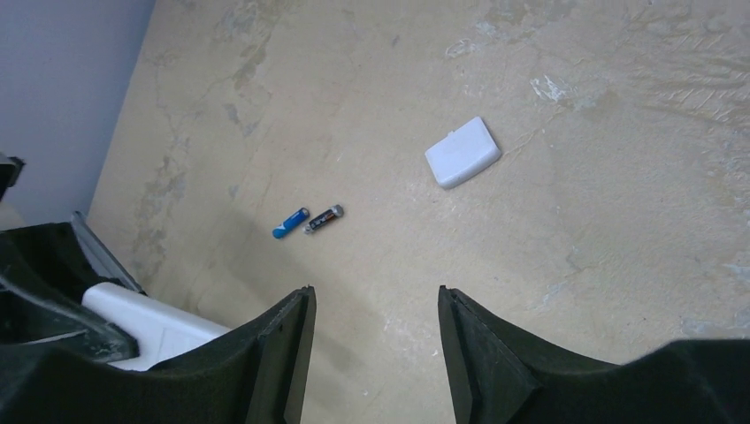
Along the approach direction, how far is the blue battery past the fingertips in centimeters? approximately 15.8 cm
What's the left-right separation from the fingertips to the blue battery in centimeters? left: 7.7 cm
